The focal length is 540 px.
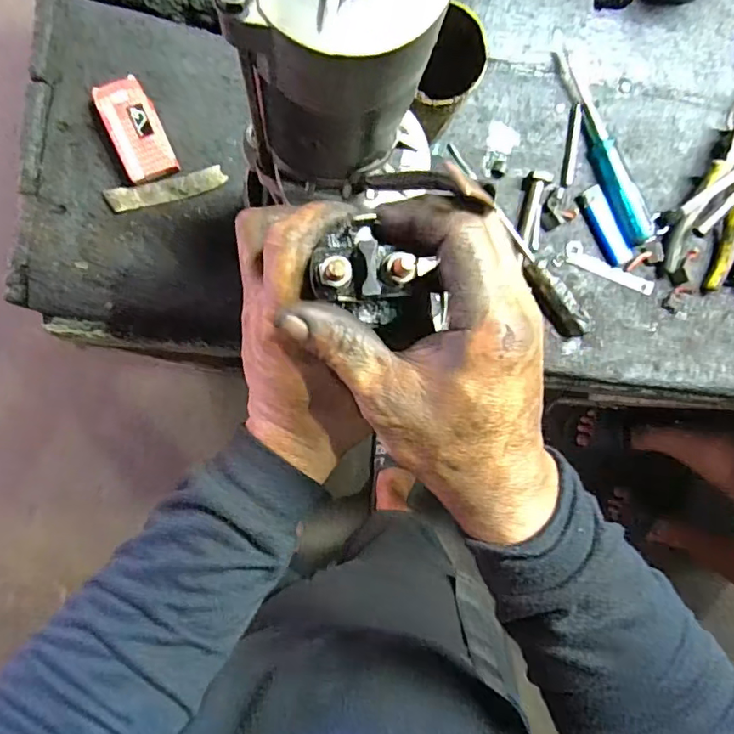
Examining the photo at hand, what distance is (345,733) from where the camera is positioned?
285 mm

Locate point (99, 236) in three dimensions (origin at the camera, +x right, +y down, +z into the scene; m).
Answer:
(-0.234, -0.114, 0.474)

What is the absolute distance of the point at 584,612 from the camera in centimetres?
25.2

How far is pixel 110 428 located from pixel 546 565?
1.21 metres

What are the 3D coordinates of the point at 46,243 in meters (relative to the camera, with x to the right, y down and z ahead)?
(-0.272, -0.105, 0.460)

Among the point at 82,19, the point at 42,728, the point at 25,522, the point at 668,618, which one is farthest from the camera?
the point at 25,522

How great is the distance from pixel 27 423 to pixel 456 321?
4.035 ft

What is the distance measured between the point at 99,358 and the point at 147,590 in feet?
3.50

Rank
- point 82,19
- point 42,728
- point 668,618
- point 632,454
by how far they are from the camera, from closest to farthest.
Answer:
point 42,728 → point 668,618 → point 82,19 → point 632,454

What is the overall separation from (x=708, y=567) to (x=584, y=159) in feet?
3.63

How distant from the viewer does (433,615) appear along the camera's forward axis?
532mm

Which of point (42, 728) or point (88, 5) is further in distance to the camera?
point (88, 5)

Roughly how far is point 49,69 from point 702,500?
141.6 cm

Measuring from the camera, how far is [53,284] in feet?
1.52

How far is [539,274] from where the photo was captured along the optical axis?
0.50 metres

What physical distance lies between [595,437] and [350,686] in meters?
1.12

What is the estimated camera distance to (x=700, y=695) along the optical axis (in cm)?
26.4

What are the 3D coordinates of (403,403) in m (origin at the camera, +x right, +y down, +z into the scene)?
(0.016, 0.015, 0.227)

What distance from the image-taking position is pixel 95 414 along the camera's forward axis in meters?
1.23

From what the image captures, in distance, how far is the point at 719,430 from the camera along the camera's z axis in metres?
1.01

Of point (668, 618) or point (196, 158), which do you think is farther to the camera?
point (196, 158)

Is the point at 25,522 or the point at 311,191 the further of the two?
the point at 25,522

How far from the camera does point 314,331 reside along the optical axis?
231mm
